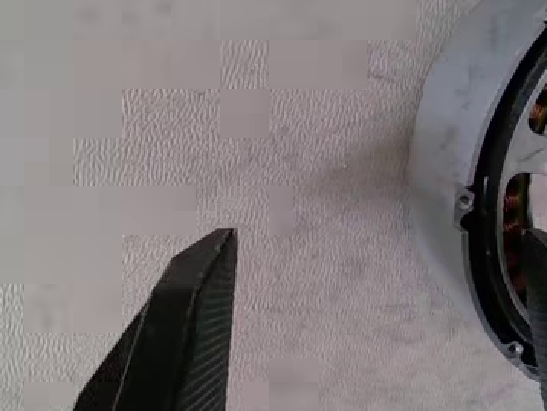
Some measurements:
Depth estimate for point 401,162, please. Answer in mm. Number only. 130
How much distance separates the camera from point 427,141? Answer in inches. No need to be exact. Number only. 5
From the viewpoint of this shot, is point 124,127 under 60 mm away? No.
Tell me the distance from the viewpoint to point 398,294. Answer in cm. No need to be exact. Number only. 14
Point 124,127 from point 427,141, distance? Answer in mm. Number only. 60
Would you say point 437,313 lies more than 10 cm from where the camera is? Yes.
